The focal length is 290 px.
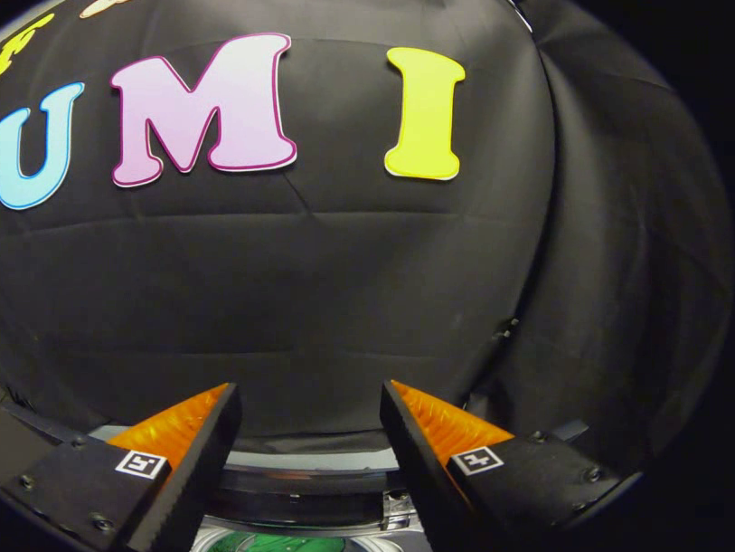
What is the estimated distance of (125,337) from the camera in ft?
1.560

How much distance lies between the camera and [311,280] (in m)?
0.528

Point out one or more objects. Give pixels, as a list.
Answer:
- grey top-loading washing machine (305, 482)

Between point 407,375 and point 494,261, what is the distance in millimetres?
386

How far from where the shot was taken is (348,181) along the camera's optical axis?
18.10 inches

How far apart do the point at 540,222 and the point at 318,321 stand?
0.571 m

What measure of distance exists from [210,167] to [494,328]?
761 millimetres

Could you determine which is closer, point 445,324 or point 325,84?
point 325,84

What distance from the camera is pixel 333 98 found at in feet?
1.262

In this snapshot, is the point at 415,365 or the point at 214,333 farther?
the point at 415,365

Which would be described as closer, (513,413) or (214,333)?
(214,333)

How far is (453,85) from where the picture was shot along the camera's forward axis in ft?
1.342

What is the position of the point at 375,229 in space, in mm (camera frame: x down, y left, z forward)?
(-94, -16, 510)

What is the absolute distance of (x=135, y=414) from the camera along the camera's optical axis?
591 millimetres

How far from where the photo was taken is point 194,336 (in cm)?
52.0

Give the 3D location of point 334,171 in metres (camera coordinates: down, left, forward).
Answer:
(-0.195, 0.048, 0.446)

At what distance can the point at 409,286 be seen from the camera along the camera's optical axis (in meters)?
0.582

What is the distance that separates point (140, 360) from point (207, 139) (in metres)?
0.591
